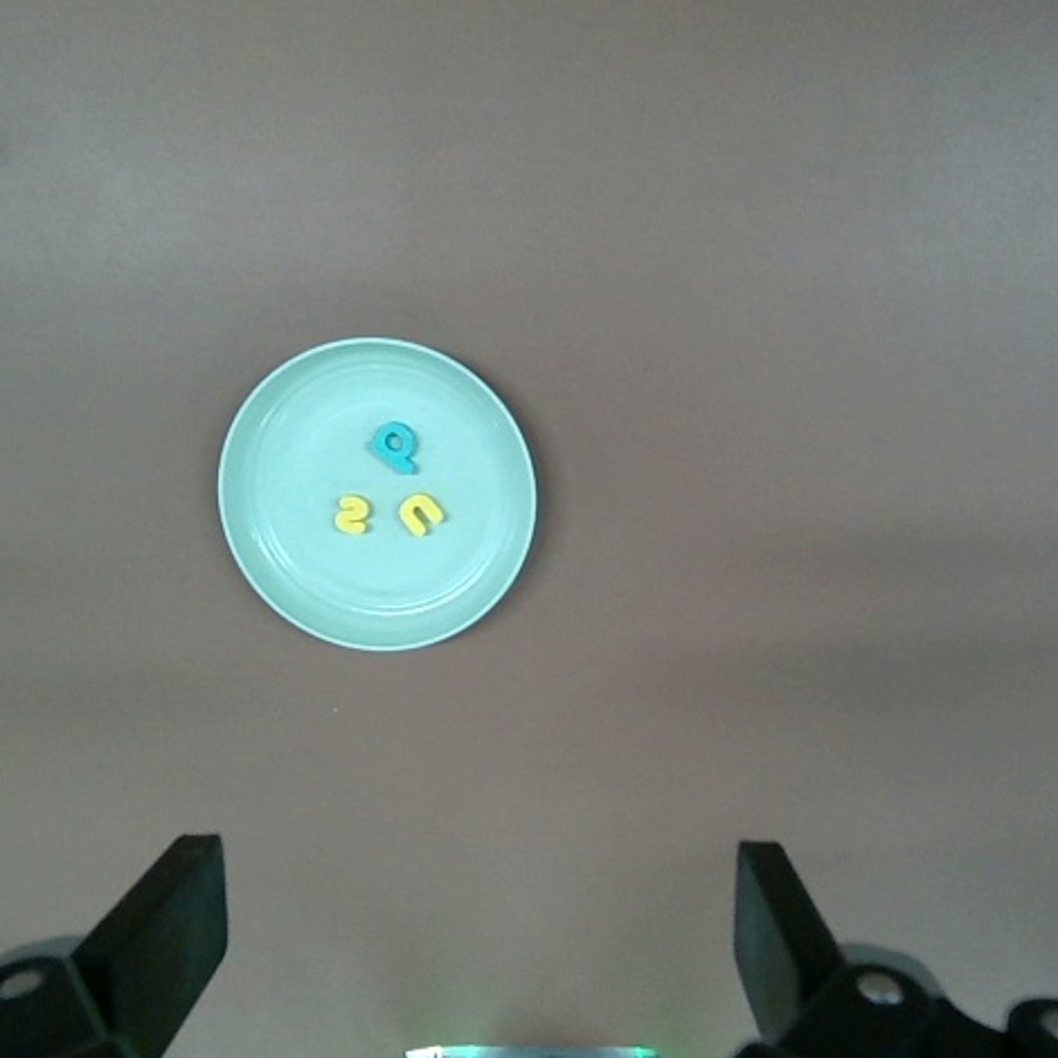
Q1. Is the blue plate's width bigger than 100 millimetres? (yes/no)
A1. yes

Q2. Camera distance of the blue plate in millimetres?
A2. 552 millimetres

